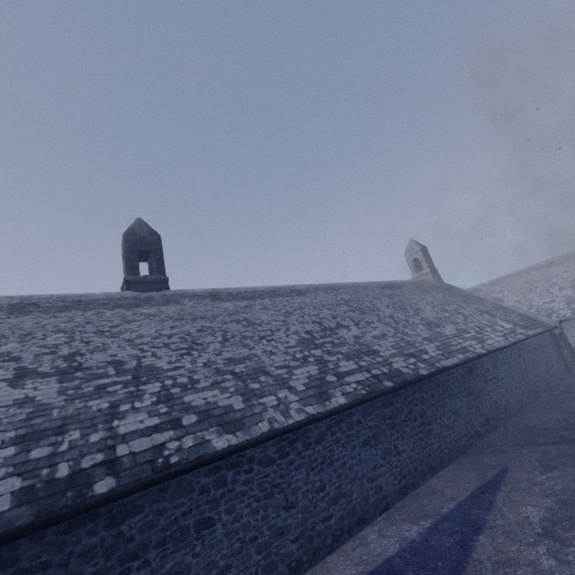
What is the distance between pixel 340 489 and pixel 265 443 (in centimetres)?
244

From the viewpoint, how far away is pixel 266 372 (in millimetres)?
9016

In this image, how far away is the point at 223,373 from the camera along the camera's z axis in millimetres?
8609

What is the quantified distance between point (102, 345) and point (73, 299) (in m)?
3.78

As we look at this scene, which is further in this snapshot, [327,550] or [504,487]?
[504,487]

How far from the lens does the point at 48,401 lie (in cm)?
650

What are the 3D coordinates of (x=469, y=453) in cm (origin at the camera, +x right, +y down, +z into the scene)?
(640, 583, 1012)

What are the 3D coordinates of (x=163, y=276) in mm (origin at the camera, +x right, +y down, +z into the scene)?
(-5894, -532, 13617)

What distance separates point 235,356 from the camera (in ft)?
31.6

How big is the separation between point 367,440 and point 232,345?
5.28 m

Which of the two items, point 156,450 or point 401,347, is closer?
point 156,450

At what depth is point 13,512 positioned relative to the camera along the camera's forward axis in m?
4.45

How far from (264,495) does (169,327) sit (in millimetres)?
6635

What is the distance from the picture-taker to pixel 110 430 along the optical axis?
239 inches

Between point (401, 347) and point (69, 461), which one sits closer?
point (69, 461)

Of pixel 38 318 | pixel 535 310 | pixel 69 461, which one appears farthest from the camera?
pixel 535 310

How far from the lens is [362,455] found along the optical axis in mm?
8031

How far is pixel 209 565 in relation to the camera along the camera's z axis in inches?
213

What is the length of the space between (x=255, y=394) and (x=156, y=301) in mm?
7217

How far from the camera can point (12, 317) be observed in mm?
9531

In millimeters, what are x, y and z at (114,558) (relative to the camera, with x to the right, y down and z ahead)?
(-2895, 4534, 4812)

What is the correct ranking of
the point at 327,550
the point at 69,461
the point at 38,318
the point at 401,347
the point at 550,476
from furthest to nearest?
the point at 401,347 > the point at 38,318 > the point at 550,476 > the point at 327,550 > the point at 69,461

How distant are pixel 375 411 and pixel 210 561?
5536 millimetres
